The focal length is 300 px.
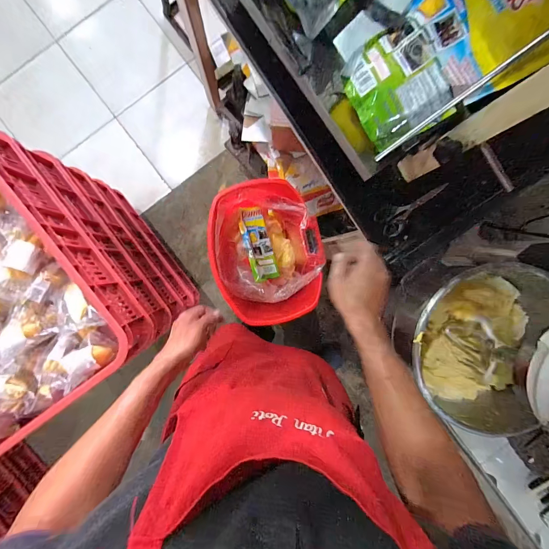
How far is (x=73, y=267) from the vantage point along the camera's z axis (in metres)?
0.560

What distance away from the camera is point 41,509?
341 millimetres

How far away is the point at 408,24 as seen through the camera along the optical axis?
36.4 cm

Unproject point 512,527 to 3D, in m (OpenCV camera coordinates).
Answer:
(1.096, 1.168, 1.389)

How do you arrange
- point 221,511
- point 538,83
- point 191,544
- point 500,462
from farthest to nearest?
1. point 500,462
2. point 538,83
3. point 221,511
4. point 191,544

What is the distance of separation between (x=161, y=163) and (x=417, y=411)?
55.38 inches

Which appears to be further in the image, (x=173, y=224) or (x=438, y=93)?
(x=173, y=224)

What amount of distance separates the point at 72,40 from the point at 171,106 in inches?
21.08

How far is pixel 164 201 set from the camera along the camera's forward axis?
4.564 ft

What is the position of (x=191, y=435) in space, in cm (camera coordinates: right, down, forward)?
(-8.5, 16.4, 30.8)

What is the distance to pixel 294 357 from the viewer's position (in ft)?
2.597

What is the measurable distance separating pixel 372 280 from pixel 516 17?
0.343 metres

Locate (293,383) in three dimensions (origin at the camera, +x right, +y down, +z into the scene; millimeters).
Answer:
(35, 199, 548)

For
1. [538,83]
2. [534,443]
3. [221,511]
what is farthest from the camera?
[534,443]

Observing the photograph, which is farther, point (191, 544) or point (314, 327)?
point (314, 327)

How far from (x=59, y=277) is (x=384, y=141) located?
624 millimetres

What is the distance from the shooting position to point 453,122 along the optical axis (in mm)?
394

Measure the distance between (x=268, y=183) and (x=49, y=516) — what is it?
73.5cm

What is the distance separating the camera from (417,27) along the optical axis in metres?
0.358

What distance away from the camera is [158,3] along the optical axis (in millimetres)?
1357

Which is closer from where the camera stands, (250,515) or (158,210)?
(250,515)

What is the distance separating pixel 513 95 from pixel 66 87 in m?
1.700

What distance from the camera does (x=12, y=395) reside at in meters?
0.570
